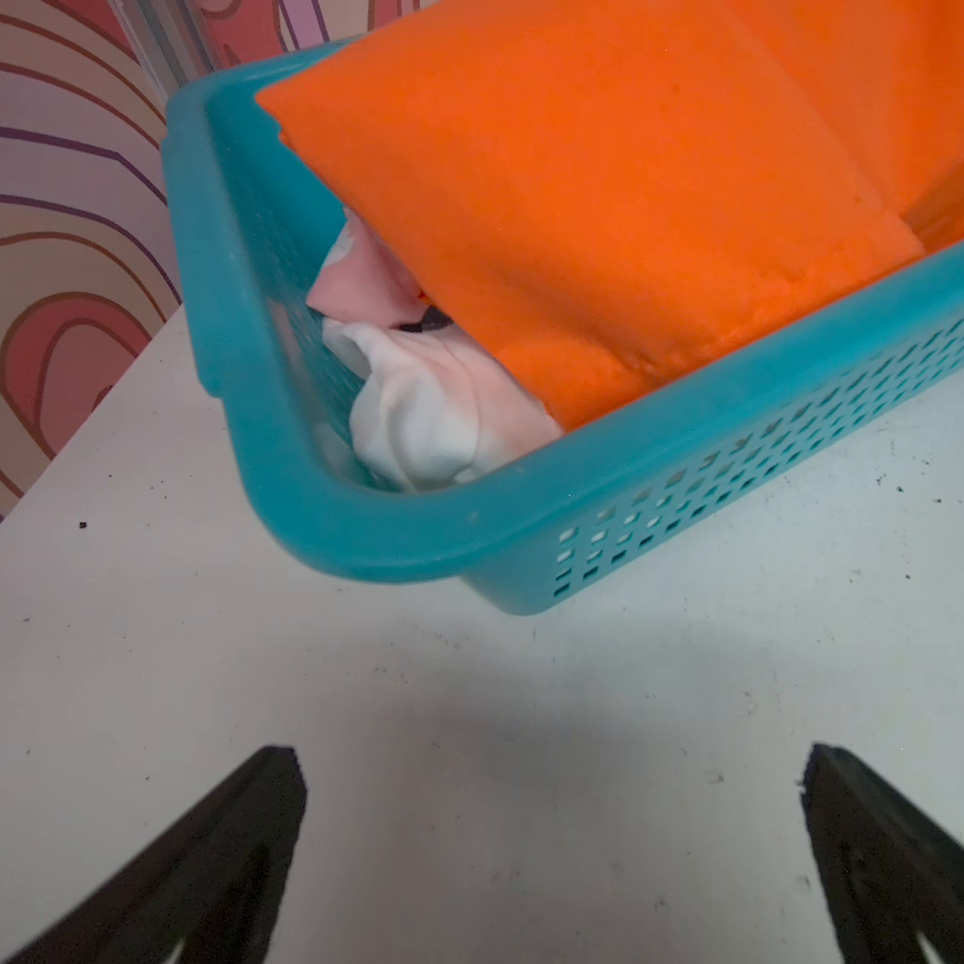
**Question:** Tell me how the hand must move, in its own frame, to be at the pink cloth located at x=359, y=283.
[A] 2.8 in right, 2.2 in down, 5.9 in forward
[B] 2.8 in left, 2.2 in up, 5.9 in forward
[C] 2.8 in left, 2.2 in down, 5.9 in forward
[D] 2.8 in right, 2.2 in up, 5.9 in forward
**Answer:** [B]

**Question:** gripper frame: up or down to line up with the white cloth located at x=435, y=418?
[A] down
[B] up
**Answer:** [B]

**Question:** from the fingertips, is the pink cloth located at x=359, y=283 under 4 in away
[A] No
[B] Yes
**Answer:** [A]

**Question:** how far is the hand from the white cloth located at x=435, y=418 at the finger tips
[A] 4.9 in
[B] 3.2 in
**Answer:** [B]

